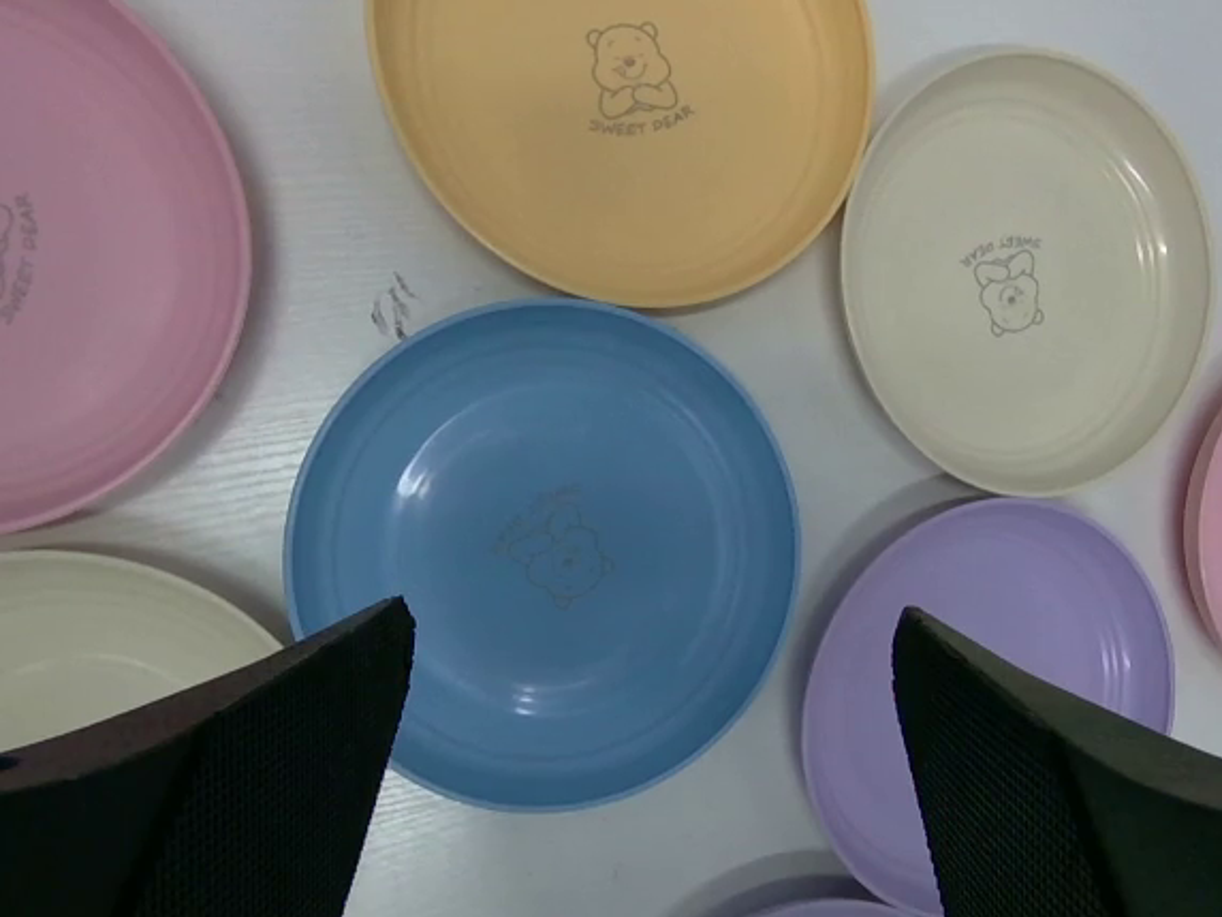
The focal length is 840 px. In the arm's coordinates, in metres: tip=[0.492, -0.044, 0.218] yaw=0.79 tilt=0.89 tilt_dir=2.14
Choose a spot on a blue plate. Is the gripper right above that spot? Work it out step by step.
Blue plate: pixel (545, 554)
Where the gripper would land: (543, 551)
Offset right in the picture ≈ 0.001 m
Offset up in the picture ≈ -0.001 m
Picture right, in the arm's axes = (cos(yaw), sin(yaw)) = (cos(0.79), sin(0.79)) = (0.704, 0.710)
Picture up, in the arm's axes = (-sin(yaw), cos(yaw)) = (-0.710, 0.704)
Move = offset right × picture right + offset up × picture up = 0.001 × (0.704, 0.710) + (-0.001) × (-0.710, 0.704) = (0.001, 0.000) m
New position = tip + move = (0.492, -0.044) + (0.001, 0.000) = (0.493, -0.044) m
Distance to move = √(0.001² + 0.000²) = 0.001 m
Lined up (within 0.02 m)? 0.001 < 0.02, so yes
